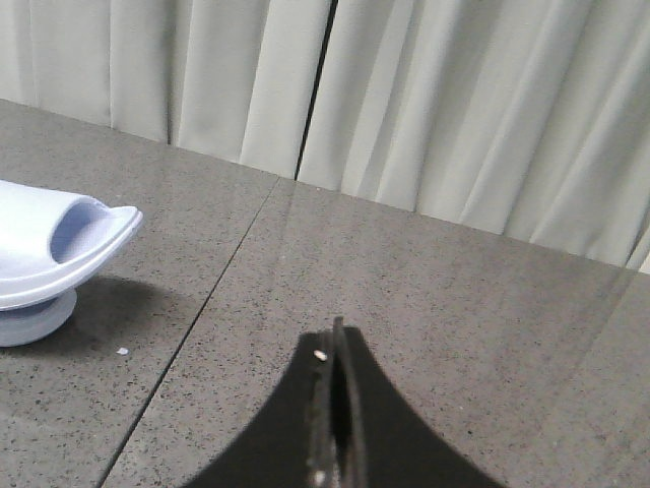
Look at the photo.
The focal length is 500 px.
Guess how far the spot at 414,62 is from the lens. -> 670 mm
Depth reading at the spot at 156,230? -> 546 mm
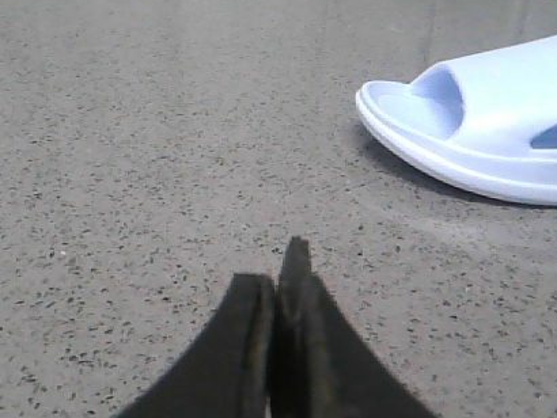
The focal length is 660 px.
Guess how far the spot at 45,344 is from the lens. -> 218 mm
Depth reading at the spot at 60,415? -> 193 mm
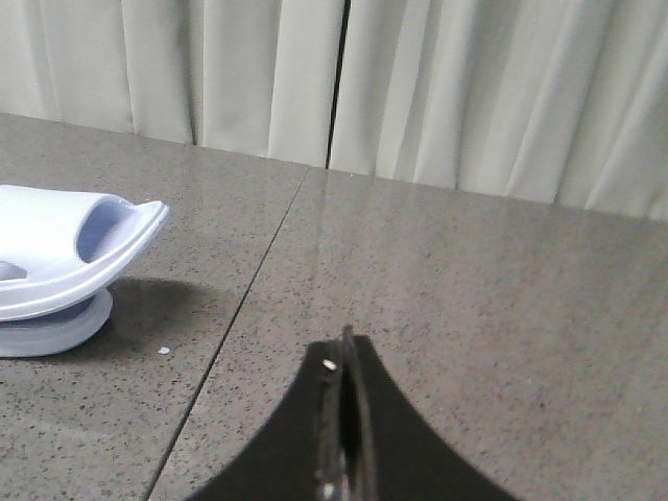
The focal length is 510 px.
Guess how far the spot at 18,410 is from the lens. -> 318 mm
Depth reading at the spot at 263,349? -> 391 mm
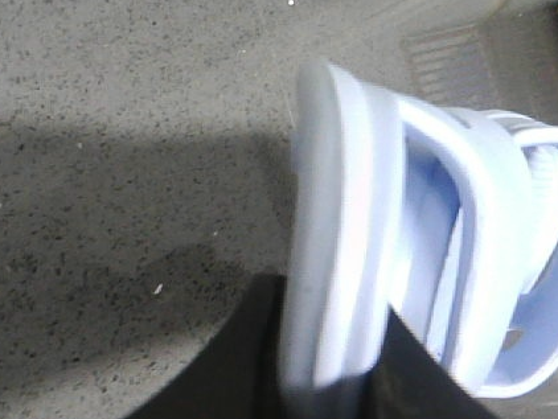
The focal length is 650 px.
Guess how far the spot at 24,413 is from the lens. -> 257 mm
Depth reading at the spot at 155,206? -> 335 mm
